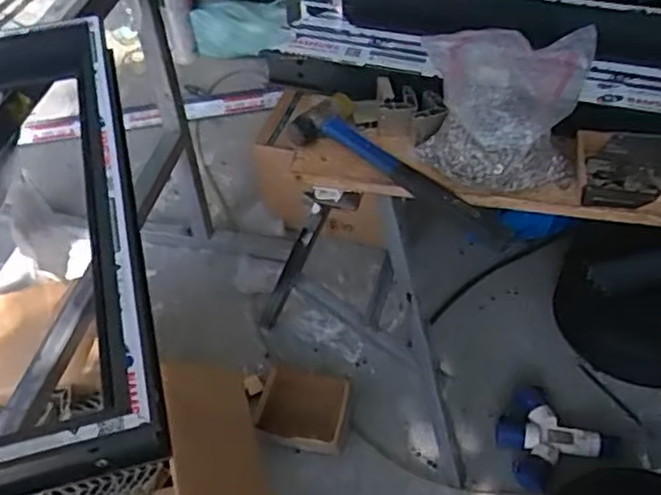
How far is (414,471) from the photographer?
1287 millimetres

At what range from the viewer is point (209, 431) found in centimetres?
130.7

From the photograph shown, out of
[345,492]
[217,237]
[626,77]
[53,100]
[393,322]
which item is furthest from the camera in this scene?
[53,100]

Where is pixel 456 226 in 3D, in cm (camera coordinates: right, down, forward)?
(28.6, -4.9, 158.2)

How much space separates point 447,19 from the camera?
86.6cm

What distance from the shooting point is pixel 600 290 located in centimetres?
137.6

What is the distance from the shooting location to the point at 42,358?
1102 millimetres

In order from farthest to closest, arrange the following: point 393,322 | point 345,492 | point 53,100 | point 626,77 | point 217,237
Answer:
point 53,100
point 217,237
point 393,322
point 345,492
point 626,77

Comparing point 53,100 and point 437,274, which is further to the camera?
point 53,100

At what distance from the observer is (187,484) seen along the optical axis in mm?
1251

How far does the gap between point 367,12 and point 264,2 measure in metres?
1.65

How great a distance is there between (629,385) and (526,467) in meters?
0.28

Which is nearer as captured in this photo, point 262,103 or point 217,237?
point 217,237

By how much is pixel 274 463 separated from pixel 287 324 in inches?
13.20

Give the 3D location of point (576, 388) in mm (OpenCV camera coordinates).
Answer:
(499, 286, 1407)

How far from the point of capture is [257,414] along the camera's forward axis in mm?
1311

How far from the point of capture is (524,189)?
0.75 meters

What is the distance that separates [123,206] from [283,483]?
777 mm

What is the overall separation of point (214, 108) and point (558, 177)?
1527mm

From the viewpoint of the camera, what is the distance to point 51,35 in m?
0.87

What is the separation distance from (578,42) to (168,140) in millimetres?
950

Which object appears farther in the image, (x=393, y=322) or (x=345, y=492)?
(x=393, y=322)

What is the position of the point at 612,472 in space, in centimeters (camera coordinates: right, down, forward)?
(47.2, 37.7, 116.4)
